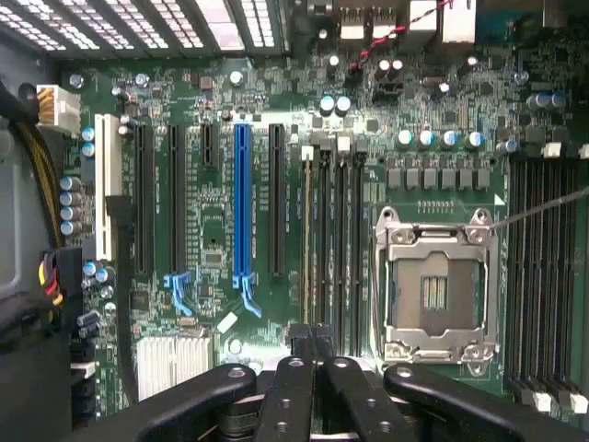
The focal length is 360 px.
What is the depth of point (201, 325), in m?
0.226
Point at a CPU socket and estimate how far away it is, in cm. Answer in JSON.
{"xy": [436, 271], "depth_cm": 21.7}
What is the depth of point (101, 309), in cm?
22.9
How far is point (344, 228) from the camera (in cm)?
21.9
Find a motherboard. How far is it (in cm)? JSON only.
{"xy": [304, 191], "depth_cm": 22.0}
